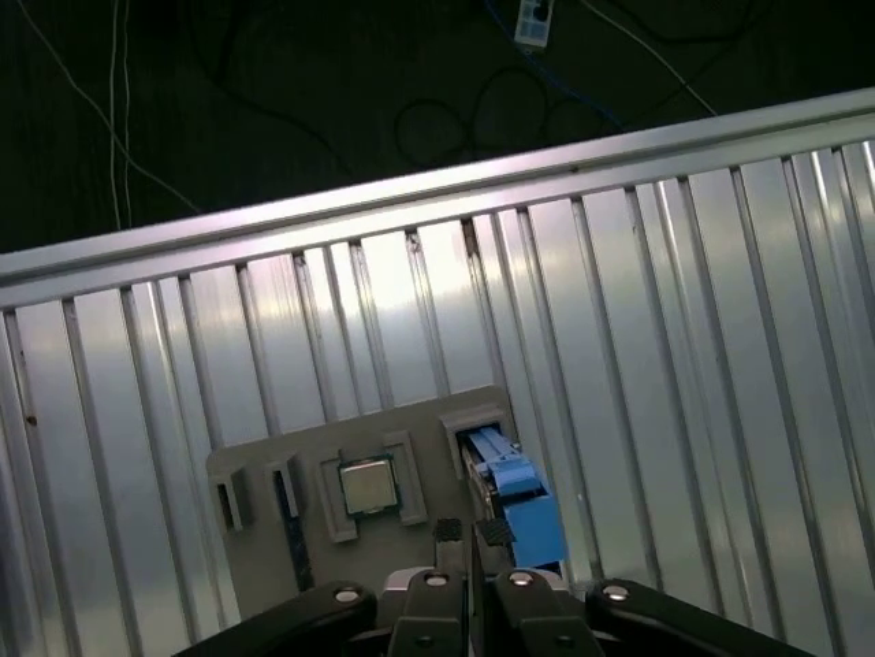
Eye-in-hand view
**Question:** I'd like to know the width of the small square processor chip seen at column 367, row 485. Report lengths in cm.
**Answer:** 3.5 cm

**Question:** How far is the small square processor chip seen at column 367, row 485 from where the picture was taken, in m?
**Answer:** 0.352 m

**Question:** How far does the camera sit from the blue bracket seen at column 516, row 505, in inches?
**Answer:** 8.5 in

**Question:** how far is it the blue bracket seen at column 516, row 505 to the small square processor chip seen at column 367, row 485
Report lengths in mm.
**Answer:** 158 mm

